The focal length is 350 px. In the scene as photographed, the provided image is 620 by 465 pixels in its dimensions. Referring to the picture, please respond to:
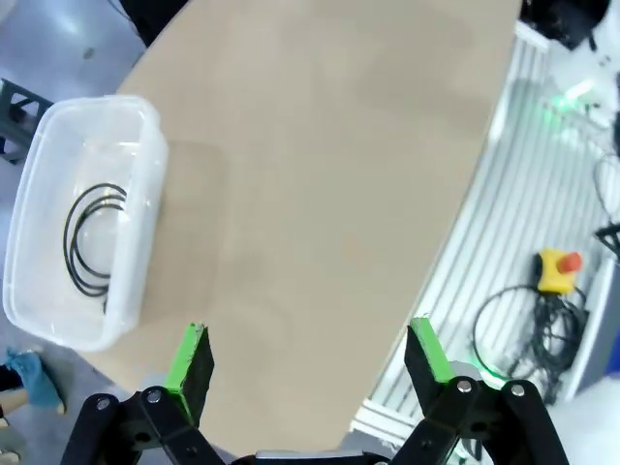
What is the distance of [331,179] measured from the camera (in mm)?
491

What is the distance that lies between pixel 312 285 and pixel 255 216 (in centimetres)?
12.4

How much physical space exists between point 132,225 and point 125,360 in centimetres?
22.5

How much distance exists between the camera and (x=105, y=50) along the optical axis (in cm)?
154.8

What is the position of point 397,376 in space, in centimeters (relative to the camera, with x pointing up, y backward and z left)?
(-24.8, -59.3, -16.3)

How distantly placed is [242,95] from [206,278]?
0.285m

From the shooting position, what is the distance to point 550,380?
22.09 inches

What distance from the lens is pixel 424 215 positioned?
1.579 feet

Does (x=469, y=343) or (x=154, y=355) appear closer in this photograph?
(x=154, y=355)

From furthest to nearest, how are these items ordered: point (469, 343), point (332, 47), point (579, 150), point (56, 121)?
1. point (579, 150)
2. point (469, 343)
3. point (332, 47)
4. point (56, 121)

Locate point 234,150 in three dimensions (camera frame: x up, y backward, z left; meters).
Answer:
(0.132, -0.500, 0.108)

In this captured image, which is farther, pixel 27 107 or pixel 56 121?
pixel 27 107

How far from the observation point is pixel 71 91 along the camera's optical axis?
1525 mm

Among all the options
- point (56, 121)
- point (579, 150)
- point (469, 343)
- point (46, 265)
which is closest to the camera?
point (56, 121)

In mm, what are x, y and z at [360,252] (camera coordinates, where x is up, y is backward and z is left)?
(-17, -476, -72)

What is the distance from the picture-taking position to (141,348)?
0.462m

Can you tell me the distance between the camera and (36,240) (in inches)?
16.51

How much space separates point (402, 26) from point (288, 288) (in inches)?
19.24

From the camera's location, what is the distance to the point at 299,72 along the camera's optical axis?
1.696 feet

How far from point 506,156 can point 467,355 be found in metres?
0.411

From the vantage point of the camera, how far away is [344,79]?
0.514 meters

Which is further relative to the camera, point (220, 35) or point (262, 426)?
point (220, 35)

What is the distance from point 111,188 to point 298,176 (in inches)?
11.46
